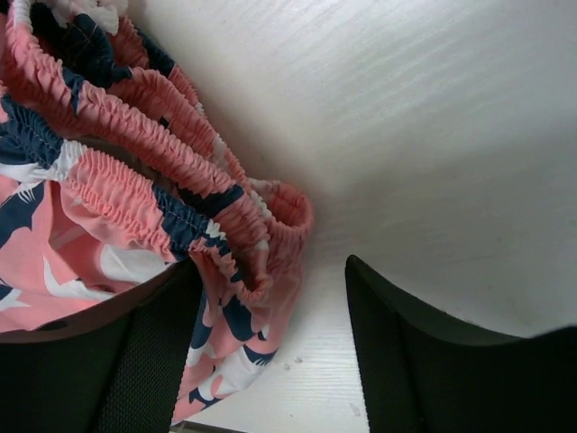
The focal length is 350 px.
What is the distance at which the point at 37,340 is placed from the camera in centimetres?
5.7

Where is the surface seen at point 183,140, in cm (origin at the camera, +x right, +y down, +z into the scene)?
(-3.7, -2.9, 12.5)

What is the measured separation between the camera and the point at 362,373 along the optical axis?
0.383 ft

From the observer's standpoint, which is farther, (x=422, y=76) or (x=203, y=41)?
(x=203, y=41)

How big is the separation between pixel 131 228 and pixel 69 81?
0.155ft

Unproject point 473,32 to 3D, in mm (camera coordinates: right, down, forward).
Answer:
(49, -51, 93)

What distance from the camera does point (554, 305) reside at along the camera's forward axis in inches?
5.05

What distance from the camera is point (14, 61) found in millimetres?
103

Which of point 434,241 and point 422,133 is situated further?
point 434,241

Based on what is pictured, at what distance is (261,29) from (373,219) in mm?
80

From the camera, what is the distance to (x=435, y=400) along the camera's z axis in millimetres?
61

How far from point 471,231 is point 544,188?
27 mm

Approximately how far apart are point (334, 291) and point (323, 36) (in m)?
0.113

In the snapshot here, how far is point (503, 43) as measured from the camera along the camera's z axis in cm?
9.2

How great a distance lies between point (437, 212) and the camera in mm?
127

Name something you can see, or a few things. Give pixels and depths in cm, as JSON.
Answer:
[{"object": "gathered elastic waistband", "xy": [134, 135], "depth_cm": 11.0}]

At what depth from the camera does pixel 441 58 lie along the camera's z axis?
0.100 meters
